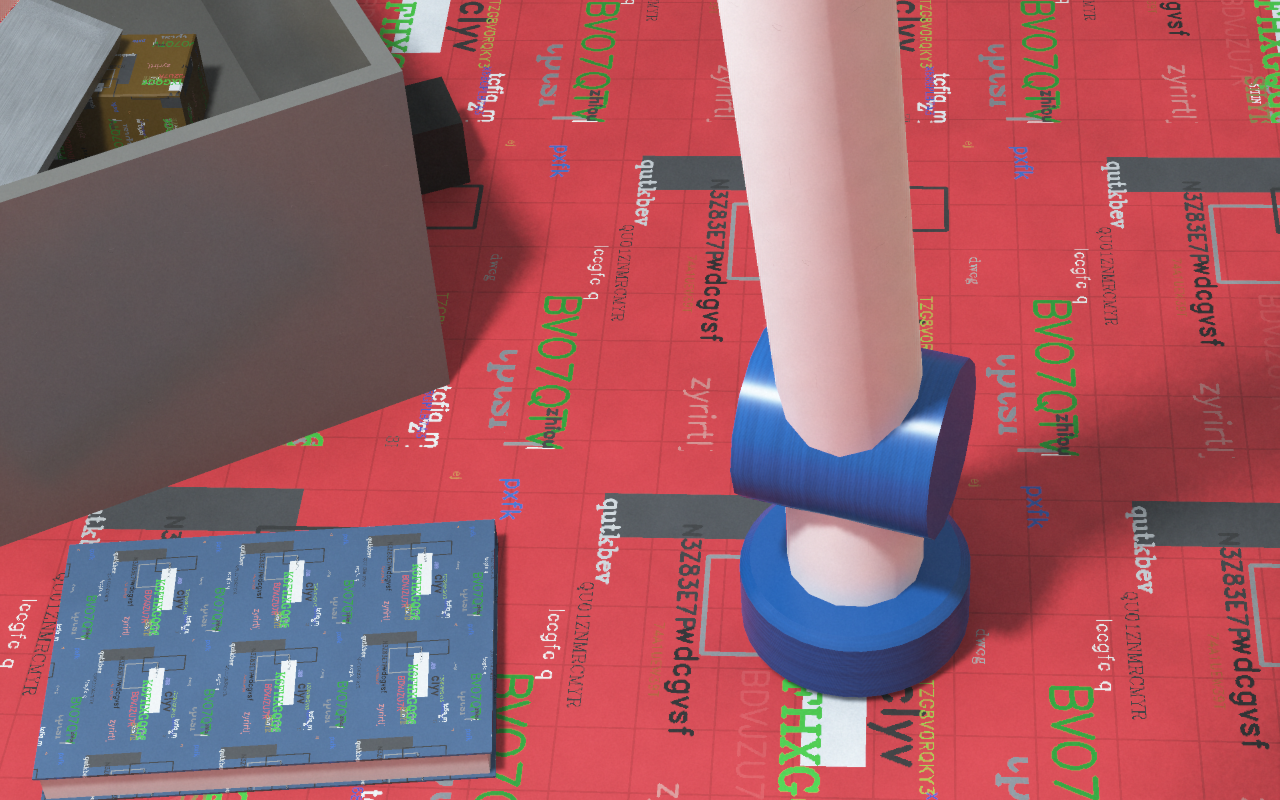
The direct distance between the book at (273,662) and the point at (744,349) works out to twenty-six centimetres.
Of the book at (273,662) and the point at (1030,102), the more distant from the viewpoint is the point at (1030,102).
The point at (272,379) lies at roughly one hundred eleven centimetres from the camera.
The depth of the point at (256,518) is one hundred eleven centimetres.
